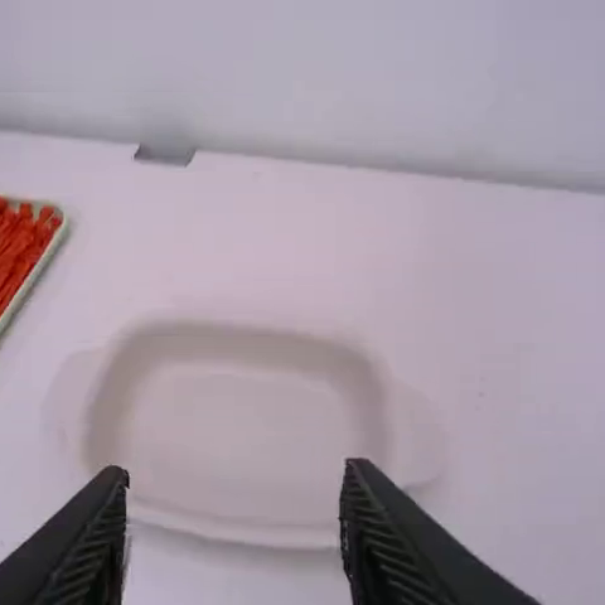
Q: How far in front of the tool tip does the dish near (238, 422) sit along the gripper's pointing direction, ignoring sideways offset? I need it in centimetres. Round it. Digits only.
A: 20
